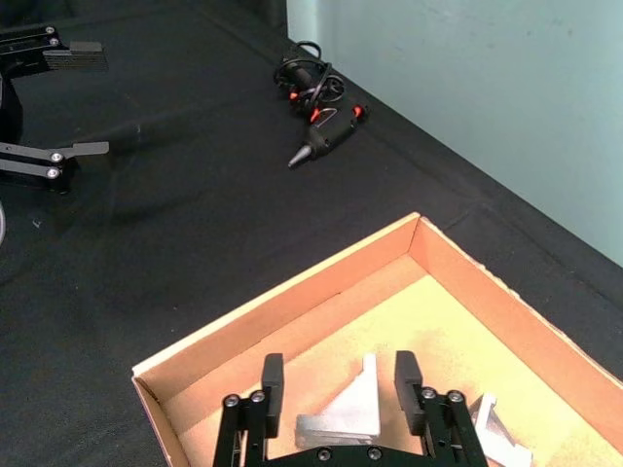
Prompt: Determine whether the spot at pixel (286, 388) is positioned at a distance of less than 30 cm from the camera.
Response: Yes

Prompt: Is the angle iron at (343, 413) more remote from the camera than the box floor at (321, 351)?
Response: No

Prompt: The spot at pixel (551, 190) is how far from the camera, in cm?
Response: 60.9 cm

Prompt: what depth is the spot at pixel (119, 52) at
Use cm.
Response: 49.9 cm

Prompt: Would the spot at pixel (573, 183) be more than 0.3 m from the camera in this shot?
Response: Yes

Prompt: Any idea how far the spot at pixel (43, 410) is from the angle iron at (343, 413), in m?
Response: 0.168 m

